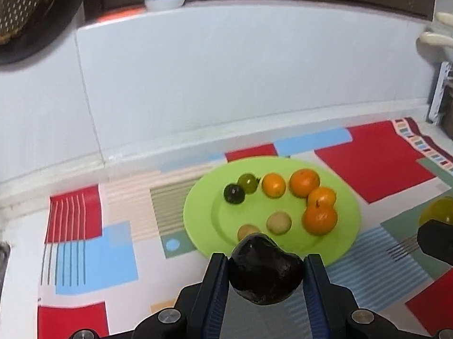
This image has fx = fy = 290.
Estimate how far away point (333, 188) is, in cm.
39.3
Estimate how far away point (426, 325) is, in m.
0.242
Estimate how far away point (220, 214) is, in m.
0.363
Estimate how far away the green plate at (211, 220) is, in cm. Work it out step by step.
Real size ~ 22.0 cm
Opposite edges: (184, 203), (360, 214)
Size in pixels = sqrt((360 - 184)**2 + (214 - 203)**2) = 176 px
Distance = focal length * real size / size in pixels = 290 * 22.0 / 176 = 36.2 cm
